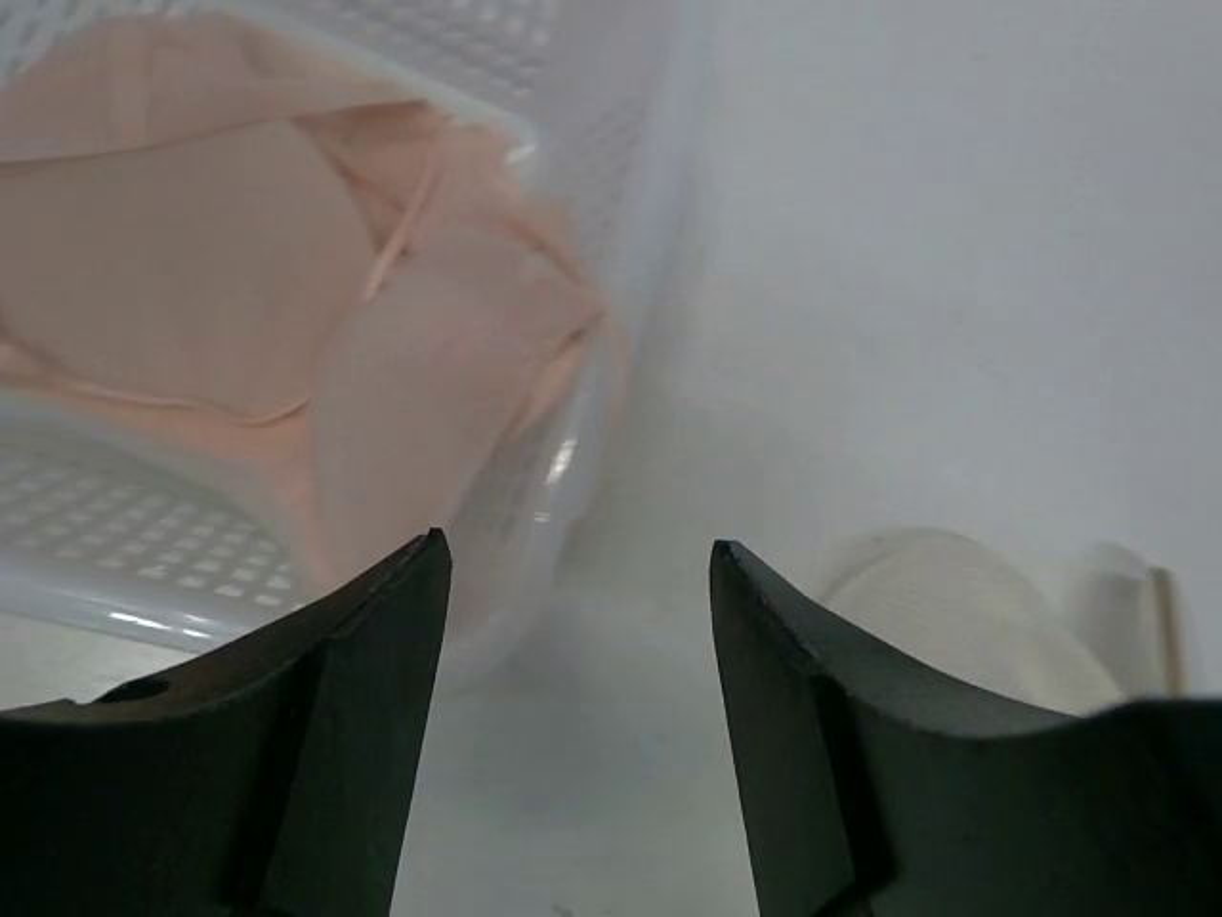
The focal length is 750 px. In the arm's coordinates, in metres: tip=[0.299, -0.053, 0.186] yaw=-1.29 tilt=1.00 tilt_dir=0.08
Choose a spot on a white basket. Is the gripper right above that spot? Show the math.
White basket: at (121, 549)
Where the gripper would land: (512, 544)
Offset right in the picture ≈ -0.135 m
Offset up in the picture ≈ -0.005 m
Picture right, in the arm's axes = (cos(yaw), sin(yaw)) = (cos(-1.29), sin(-1.29)) = (0.277, -0.961)
Picture up, in the arm's axes = (-sin(yaw), cos(yaw)) = (0.961, 0.277)
Move = offset right * picture right + offset up * picture up = -0.135 * (0.277, -0.961) + (-0.005) * (0.961, 0.277) = (-0.042, 0.128) m
Target = tip + move = (0.299, -0.053) + (-0.042, 0.128) = (0.257, 0.075) m
Distance to move = sqrt((-0.042)^2 + 0.128^2) = 0.135 m
Lined up (within 0.02 m)? 0.135 >= 0.02, so no
